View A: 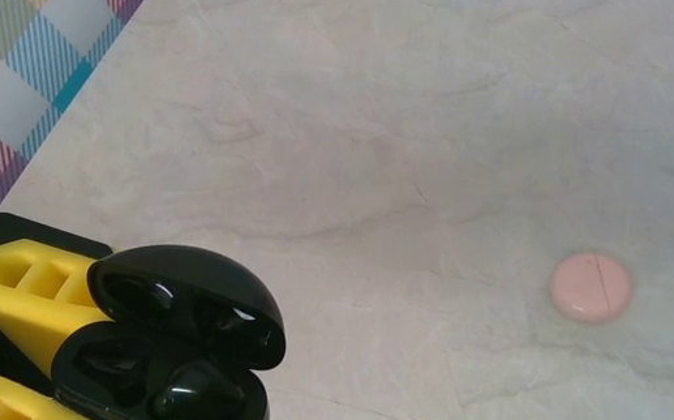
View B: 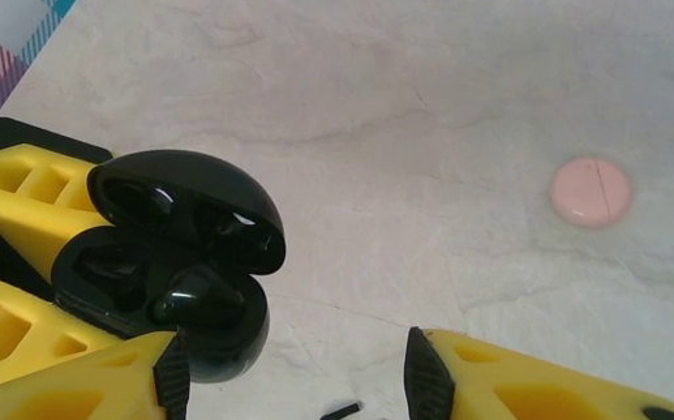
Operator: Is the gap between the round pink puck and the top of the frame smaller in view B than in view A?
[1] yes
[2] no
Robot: [1] yes
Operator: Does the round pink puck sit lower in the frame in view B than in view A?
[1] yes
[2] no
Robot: [2] no
